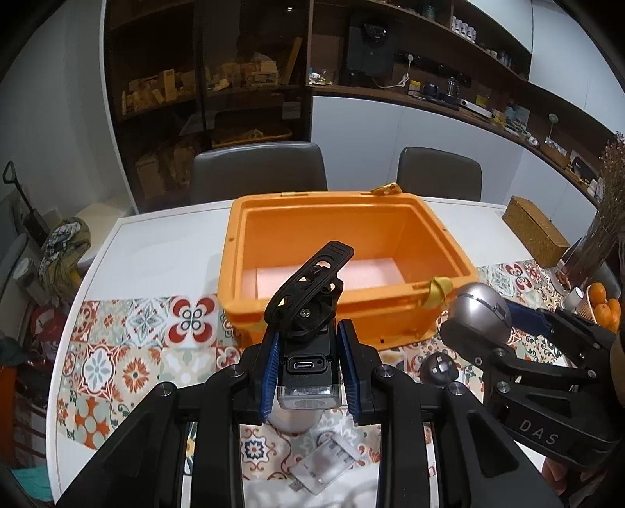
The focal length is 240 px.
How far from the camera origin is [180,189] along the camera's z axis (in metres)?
1.038

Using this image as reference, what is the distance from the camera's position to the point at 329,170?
37.62 inches

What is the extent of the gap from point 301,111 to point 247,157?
485 millimetres

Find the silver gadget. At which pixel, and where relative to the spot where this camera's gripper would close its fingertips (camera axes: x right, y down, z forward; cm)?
(481, 313), offset (10.6, -0.5, -1.1)

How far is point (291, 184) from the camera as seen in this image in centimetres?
63.4

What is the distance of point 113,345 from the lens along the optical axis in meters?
0.289

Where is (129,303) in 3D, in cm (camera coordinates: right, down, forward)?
(-33.2, 7.0, 34.9)

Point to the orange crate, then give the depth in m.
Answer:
(344, 235), 0.382 m

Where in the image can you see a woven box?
[535,231]

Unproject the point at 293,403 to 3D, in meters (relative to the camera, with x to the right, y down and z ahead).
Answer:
(-0.007, 0.059, 0.091)

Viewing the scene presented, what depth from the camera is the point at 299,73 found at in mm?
741

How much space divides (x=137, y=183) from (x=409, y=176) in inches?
45.78

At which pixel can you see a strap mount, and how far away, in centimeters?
[309, 313], 10.5 centimeters

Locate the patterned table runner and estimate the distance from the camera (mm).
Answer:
[137, 352], 291 mm

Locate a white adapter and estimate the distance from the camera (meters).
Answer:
[324,467], 0.207 meters

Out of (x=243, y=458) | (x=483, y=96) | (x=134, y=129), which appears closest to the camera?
(x=243, y=458)

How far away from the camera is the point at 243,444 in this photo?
0.739 ft

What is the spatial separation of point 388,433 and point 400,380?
0.92 inches

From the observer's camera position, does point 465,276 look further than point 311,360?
Yes

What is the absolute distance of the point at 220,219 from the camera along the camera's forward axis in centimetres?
52.4

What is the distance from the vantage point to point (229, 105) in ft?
3.652

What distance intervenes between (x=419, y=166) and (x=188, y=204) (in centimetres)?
101.2

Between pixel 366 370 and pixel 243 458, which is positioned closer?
pixel 366 370
